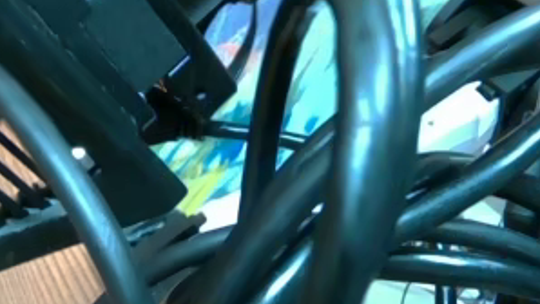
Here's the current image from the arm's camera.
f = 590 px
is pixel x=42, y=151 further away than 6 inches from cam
No
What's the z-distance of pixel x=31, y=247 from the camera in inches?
~5.0 inches
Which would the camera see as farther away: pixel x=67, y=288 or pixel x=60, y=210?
Pixel x=67, y=288
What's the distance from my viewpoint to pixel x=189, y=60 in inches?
~5.3 inches
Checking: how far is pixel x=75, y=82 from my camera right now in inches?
~4.4 inches
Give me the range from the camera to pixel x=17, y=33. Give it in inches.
~4.0 inches
